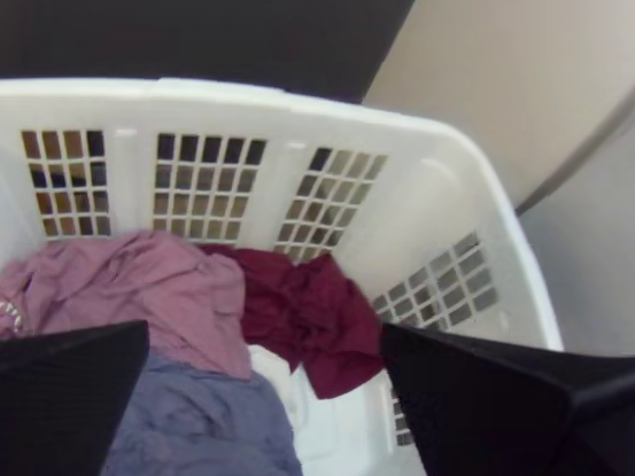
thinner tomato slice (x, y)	no thinner tomato slice in view
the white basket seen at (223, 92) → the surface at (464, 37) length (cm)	59.1
